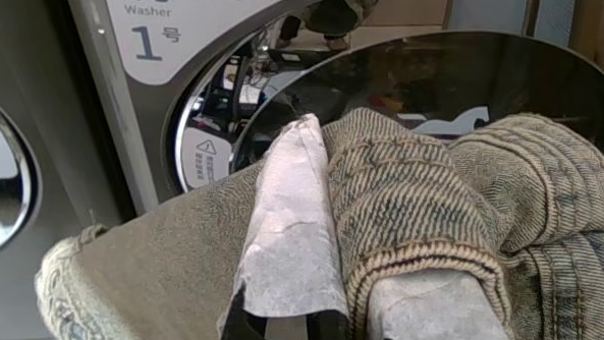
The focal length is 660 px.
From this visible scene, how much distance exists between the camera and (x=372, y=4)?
0.495 m

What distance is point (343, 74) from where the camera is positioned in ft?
1.877

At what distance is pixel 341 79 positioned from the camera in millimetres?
578

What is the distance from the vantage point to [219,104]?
1.982 feet

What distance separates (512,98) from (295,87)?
0.657 feet

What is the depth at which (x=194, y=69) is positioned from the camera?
56.5 cm

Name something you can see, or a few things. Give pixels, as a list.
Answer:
- faded denim garment (442, 201)

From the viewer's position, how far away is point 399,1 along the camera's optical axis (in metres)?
0.492

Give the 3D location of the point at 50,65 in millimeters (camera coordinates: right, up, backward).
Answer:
(-243, 101, -626)

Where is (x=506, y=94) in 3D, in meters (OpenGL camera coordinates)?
(0.186, 0.069, -0.601)

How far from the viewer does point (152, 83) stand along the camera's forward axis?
1.920ft

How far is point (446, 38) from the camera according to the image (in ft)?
1.744
